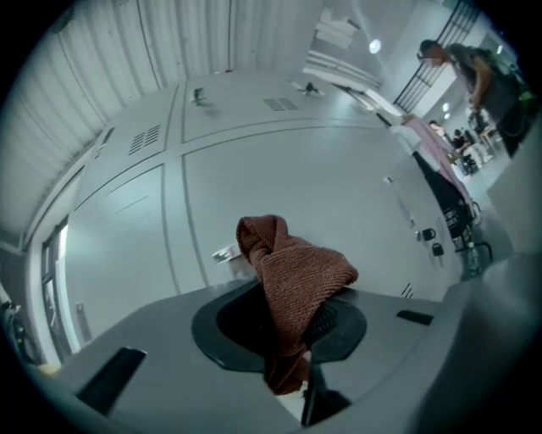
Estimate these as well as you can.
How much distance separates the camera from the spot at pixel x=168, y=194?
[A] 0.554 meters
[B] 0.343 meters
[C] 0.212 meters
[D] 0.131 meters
[D]
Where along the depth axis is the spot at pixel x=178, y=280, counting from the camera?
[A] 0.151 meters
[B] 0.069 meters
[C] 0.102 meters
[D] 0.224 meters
[C]
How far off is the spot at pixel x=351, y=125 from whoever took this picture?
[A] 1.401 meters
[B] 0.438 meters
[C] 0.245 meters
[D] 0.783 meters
[C]
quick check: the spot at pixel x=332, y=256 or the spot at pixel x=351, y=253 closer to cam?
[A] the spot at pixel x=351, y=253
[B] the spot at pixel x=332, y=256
[B]
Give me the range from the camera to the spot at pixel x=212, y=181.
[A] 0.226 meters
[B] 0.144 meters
[B]
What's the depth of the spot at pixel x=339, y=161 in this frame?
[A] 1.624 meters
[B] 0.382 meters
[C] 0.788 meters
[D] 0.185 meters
[D]
